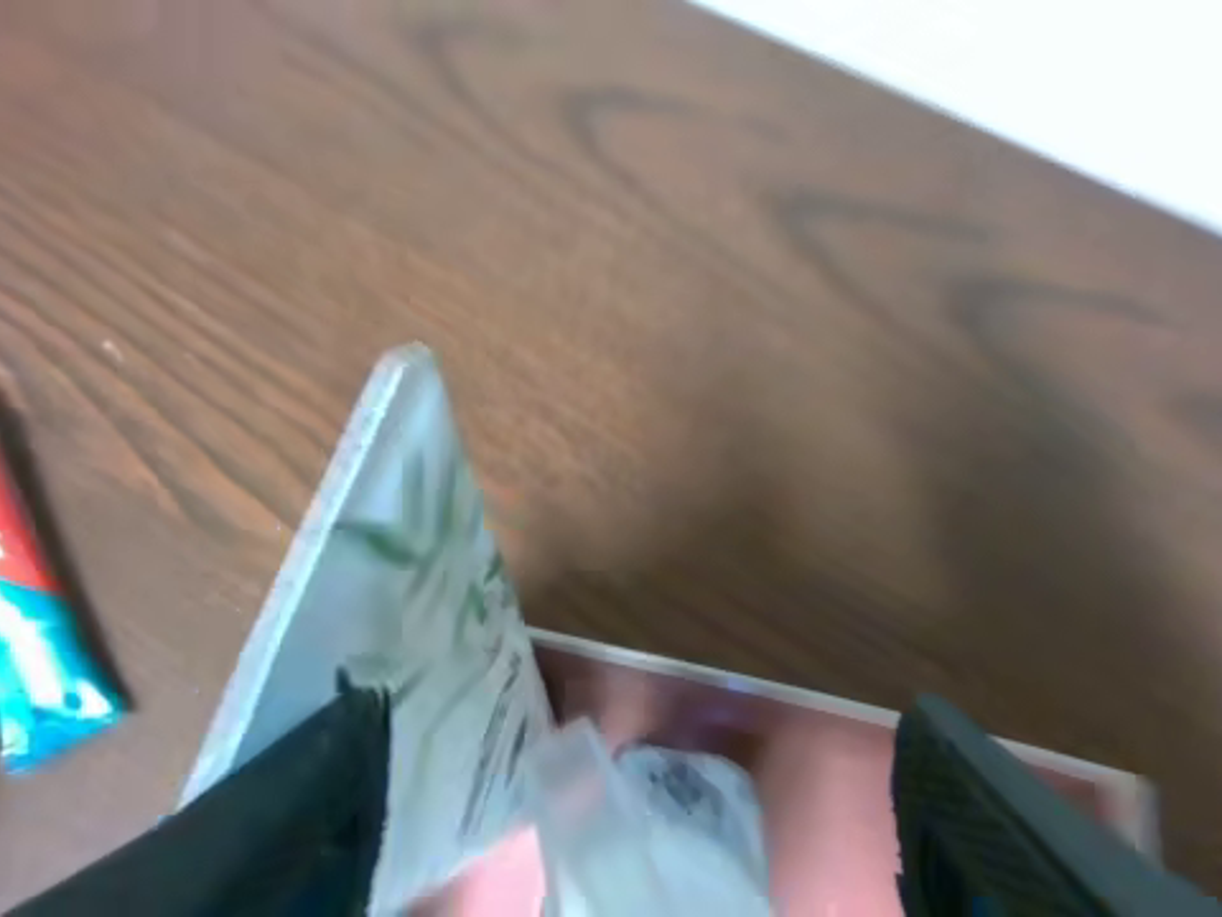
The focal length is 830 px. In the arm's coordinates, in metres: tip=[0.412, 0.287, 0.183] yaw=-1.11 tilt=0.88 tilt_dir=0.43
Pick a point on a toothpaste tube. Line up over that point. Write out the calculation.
Toothpaste tube: at (54, 701)
Spot straight below the gripper: (615, 822)
Gap right in the picture ≈ -0.179 m
Gap up in the picture ≈ 0.032 m
Picture right, in the arm's axes = (cos(yaw), sin(yaw)) = (cos(-1.11), sin(-1.11)) = (0.445, -0.896)
Picture up, in the arm's axes = (-sin(yaw), cos(yaw)) = (0.896, 0.445)
Move = gap right × picture right + gap up × picture up = -0.179 × (0.445, -0.896) + 0.032 × (0.896, 0.445) = (-0.051, 0.175) m
New position = tip + move = (0.412, 0.287) + (-0.051, 0.175) = (0.361, 0.462) m
Length of the move = √((-0.051)² + 0.175²) = 0.182 m
Already lined up (within 0.02 m)? 0.182 ≥ 0.02, so no
